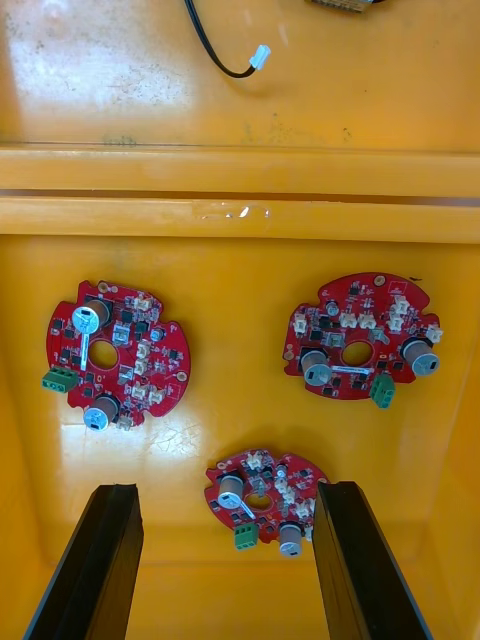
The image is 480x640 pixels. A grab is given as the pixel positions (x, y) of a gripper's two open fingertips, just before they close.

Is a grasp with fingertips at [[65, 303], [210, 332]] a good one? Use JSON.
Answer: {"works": true}

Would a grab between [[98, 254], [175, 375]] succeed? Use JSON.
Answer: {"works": false, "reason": "finger_hits_object"}

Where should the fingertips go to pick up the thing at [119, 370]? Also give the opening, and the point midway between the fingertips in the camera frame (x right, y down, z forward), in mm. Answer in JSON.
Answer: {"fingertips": [[73, 294], [206, 362]], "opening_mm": 89, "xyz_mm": [-54, 12, 237]}

